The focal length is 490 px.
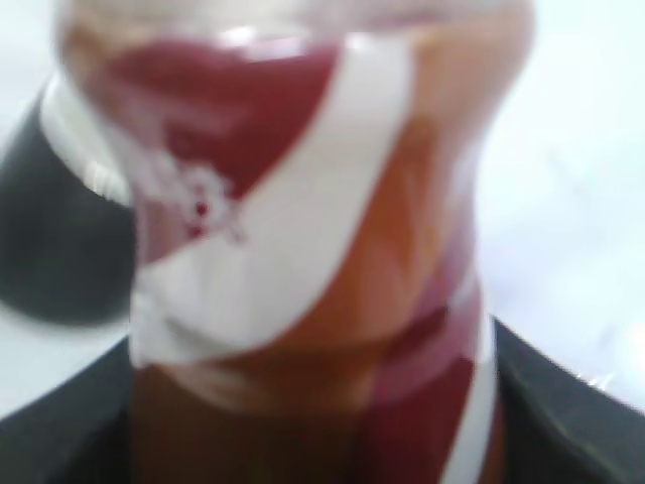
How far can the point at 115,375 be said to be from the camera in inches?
3.08

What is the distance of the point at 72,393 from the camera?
0.073 m

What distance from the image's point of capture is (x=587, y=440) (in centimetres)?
6.2

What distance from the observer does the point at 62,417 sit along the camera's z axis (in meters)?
0.067

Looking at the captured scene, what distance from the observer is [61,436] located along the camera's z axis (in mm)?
64

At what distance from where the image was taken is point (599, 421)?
0.214ft

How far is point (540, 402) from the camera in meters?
0.071
